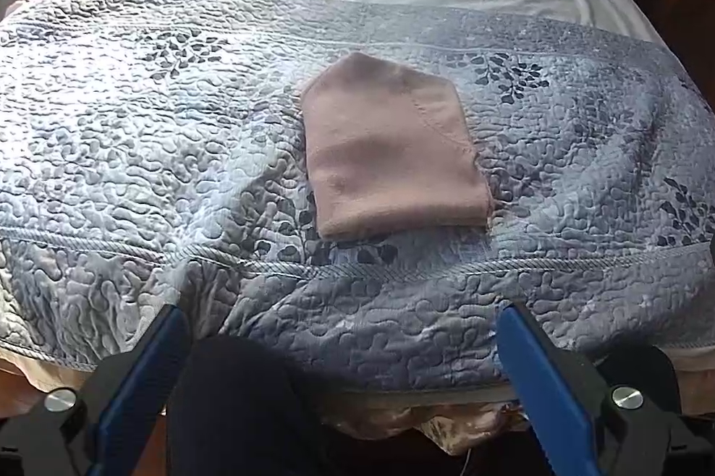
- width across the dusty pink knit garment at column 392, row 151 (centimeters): 22
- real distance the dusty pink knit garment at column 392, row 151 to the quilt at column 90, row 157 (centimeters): 42
